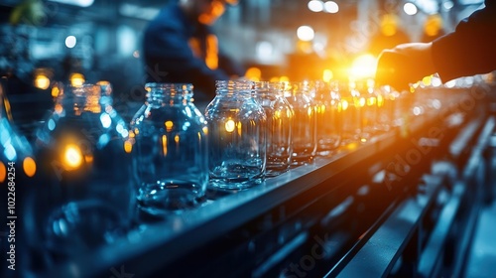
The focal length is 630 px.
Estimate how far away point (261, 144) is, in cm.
67.9
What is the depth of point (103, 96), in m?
0.560
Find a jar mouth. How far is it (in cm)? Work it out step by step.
Position in the image: (170, 86)
Opposite edges: (145, 85), (192, 87)
Apparent size = √((192 − 145)² + (87 − 85)²) = 47 px
Actual size ≈ 4.5 cm
Depth = focal length × actual size ÷ apparent size = 630 × 4.5 ÷ 47 = 60.3 cm
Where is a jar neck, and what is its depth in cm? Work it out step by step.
Position in the image: (82, 99)
Opposite edges: (57, 99), (111, 98)
Apparent size = √((111 − 57)² + (99 − 98)²) = 54 px
Actual size ≈ 4.8 cm
Depth = focal length × actual size ÷ apparent size = 630 × 4.8 ÷ 54 = 56.0 cm
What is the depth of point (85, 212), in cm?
52.0
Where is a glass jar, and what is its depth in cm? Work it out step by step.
Position in the image: (83, 174)
Opposite edges: (77, 253), (89, 84)
Apparent size = √((89 − 77)² + (253 − 84)²) = 169 px
Actual size ≈ 14.4 cm
Depth = focal length × actual size ÷ apparent size = 630 × 14.4 ÷ 169 = 53.7 cm
